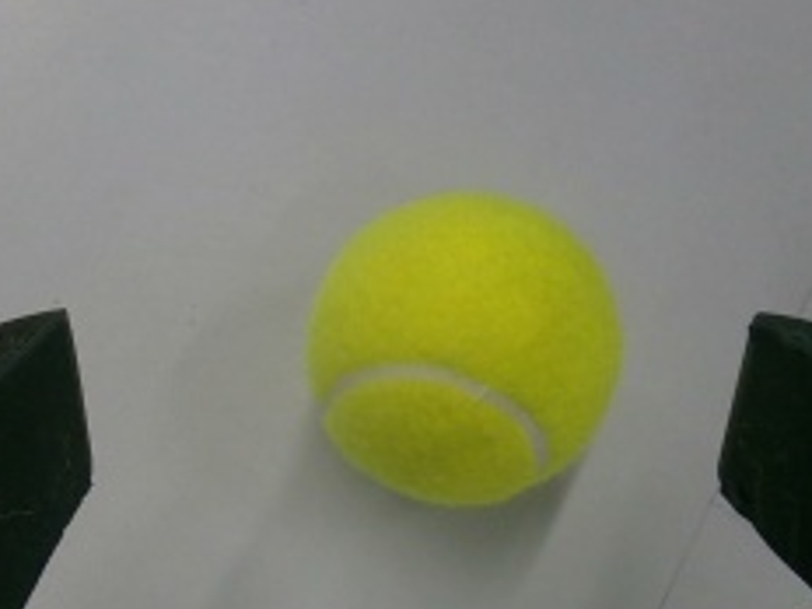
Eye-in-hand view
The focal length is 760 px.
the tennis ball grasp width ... 0.06 m
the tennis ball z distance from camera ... 0.13 m
